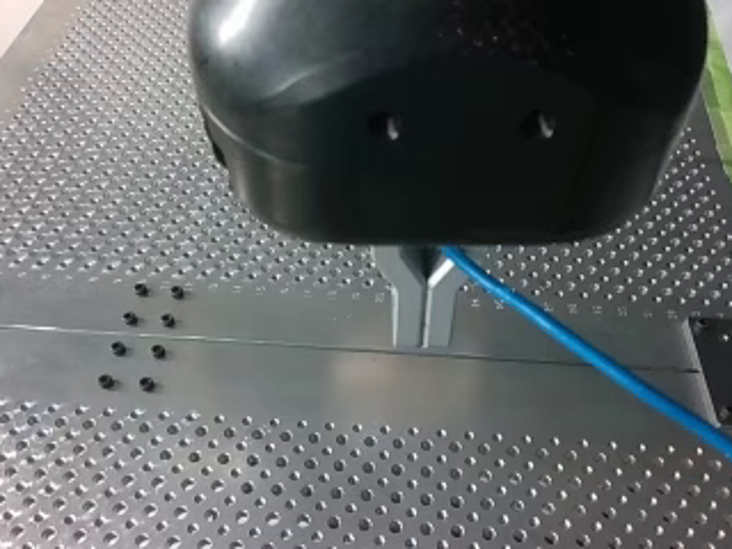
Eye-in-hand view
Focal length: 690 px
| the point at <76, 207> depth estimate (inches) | 25 |
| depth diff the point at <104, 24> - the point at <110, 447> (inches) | 15 |
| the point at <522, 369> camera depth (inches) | 21 |
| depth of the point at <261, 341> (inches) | 21 |
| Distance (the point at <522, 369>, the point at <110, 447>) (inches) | 12 |
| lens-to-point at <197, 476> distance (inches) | 18 |
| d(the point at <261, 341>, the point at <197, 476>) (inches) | 5 |
